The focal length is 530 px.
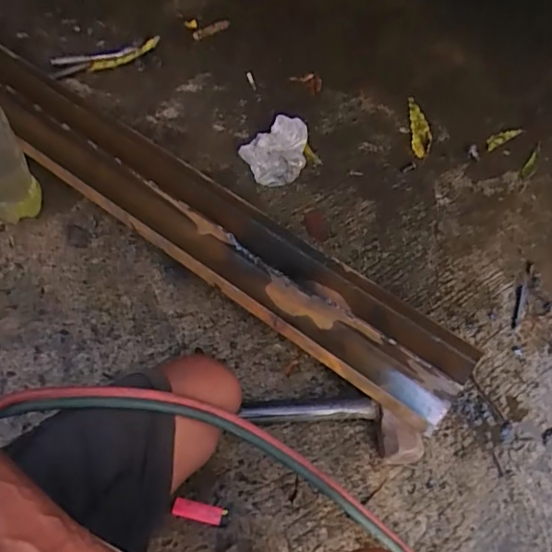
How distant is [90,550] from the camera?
0.38 meters

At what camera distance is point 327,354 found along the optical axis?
2.468 ft

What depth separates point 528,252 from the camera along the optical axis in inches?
37.82

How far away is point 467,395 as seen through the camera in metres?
0.81

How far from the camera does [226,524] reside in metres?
0.69

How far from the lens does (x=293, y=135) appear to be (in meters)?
1.01

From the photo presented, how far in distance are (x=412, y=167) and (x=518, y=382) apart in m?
0.46

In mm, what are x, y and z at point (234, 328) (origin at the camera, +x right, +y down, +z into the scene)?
(-66, 84, 844)

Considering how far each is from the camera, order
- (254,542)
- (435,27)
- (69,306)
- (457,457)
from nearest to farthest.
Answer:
(254,542), (457,457), (69,306), (435,27)

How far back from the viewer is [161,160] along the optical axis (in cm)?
91.7

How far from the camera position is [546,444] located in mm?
779

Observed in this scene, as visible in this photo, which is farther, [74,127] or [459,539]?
[74,127]

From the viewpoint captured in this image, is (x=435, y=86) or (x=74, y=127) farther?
(x=435, y=86)

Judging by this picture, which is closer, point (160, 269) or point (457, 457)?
point (457, 457)

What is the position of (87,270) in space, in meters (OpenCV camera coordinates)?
(-0.314, -0.009, 0.884)

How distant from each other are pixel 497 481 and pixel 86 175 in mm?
827

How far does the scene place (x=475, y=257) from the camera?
949 mm

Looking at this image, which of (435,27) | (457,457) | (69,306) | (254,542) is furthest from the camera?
(435,27)

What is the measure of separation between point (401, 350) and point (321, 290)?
16.1 centimetres

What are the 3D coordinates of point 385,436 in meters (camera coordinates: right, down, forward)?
(0.154, 0.225, 0.722)

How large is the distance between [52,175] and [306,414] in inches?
23.07

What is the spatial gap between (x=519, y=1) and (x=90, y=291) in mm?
1236

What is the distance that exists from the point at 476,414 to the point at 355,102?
687mm
